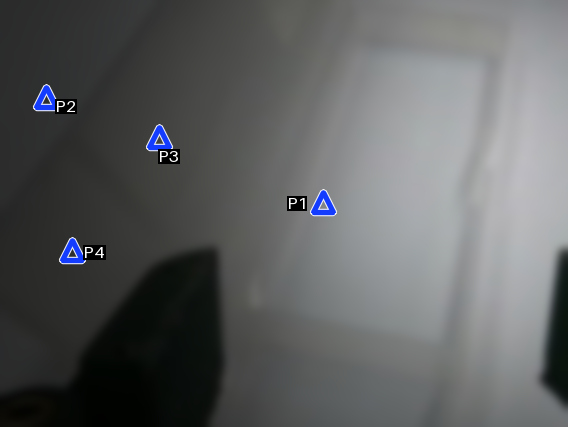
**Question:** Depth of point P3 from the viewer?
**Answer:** about 18.3 centimetres

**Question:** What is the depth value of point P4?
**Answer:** about 14.8 centimetres

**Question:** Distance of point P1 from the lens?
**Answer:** about 24.3 centimetres

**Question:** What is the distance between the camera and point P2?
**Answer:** about 30.1 centimetres

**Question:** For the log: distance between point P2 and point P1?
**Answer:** about 14.8 centimetres

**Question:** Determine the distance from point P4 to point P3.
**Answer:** about 4.8 centimetres

